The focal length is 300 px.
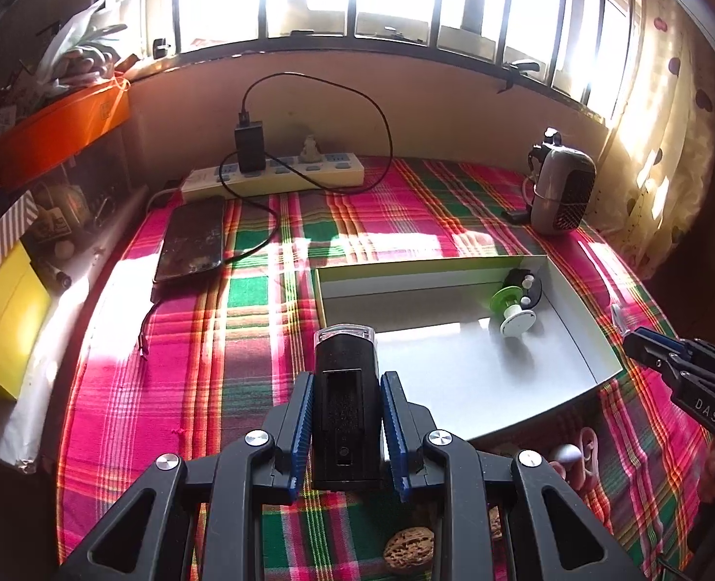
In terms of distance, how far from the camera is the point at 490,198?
43.8 centimetres

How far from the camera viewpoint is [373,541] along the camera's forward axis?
12.7cm

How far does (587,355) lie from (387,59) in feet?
1.625

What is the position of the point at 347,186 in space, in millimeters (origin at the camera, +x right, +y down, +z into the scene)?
(-13, -146, 402)

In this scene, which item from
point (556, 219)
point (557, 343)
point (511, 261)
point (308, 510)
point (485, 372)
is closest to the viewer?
point (308, 510)

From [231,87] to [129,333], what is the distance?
0.397 meters

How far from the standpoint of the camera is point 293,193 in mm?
385

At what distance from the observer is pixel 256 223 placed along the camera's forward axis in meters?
0.332

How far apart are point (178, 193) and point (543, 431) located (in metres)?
0.524

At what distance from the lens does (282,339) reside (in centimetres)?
22.3

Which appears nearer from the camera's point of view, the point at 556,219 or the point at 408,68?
the point at 556,219

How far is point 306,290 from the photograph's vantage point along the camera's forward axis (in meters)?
0.258

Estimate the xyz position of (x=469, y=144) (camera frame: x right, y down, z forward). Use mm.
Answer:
(223, -290, 513)

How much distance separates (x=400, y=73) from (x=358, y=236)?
1.067 ft

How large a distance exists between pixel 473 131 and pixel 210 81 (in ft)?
1.573

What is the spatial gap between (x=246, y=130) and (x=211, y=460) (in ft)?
1.260

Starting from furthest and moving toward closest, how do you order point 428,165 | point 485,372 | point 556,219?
point 428,165
point 556,219
point 485,372

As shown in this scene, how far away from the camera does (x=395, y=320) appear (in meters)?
0.241

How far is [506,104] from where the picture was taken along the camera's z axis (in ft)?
1.481

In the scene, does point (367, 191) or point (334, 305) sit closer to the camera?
point (334, 305)

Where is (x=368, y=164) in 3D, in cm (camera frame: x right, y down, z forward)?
(1.9, -21.3, 47.4)

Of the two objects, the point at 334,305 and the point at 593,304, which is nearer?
the point at 334,305

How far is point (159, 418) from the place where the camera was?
0.163 meters
